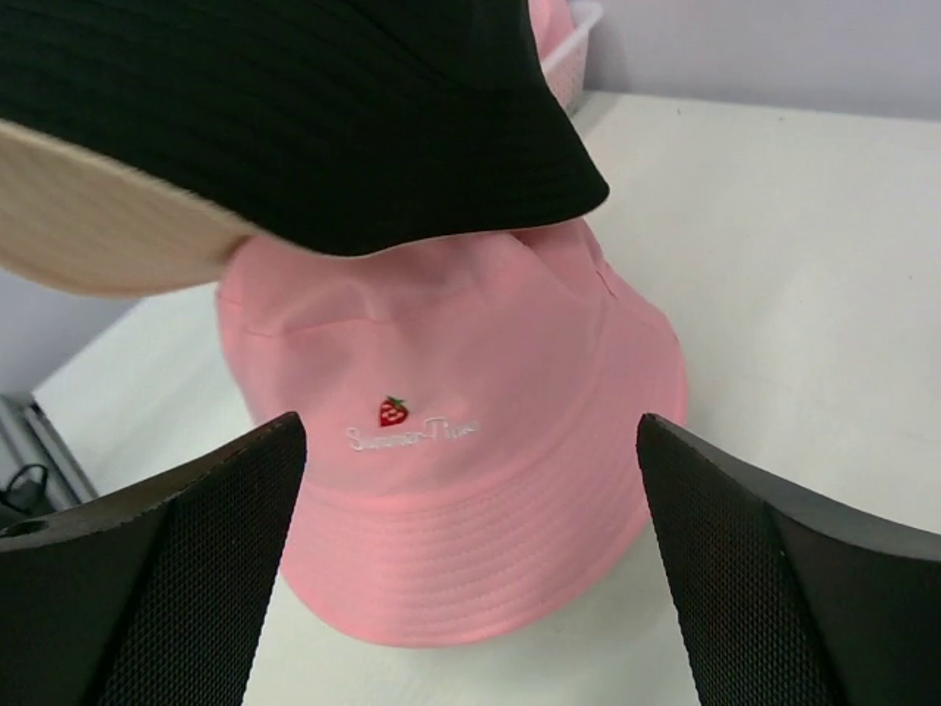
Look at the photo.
If I nudge the gripper to the left, will it move away from the black hat @ column 294, row 103? Yes or no?
No.
To bring the pink hat @ column 485, row 368 to the black hat @ column 294, row 103, is the motion to the right or to the left in the image?
Left.
camera-relative depth of the black hat @ column 294, row 103 versus the pink hat @ column 485, row 368: farther or closer?
Closer.
In the wrist camera image, which vertical direction is the pink hat @ column 485, row 368 from the black hat @ column 294, row 103? Reply with down or up.
Down.
